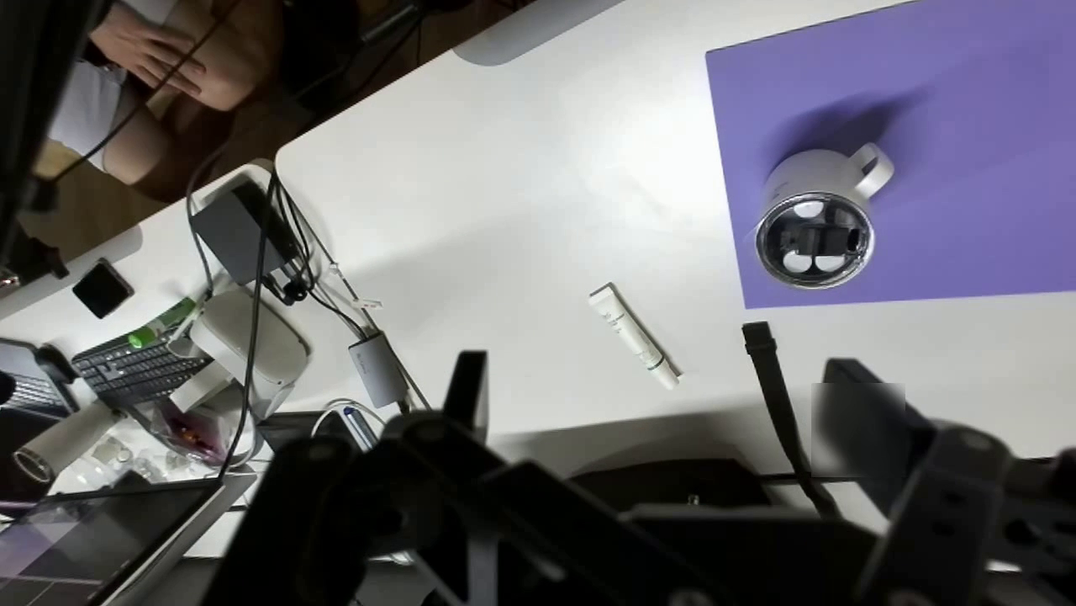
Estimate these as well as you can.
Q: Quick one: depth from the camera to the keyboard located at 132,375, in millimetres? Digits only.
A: 1026
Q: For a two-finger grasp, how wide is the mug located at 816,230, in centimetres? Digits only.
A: 8.2
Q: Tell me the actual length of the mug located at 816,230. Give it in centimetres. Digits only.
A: 11.5
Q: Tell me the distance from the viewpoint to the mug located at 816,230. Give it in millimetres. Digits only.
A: 477
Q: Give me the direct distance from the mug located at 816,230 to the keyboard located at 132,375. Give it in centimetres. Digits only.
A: 106.2
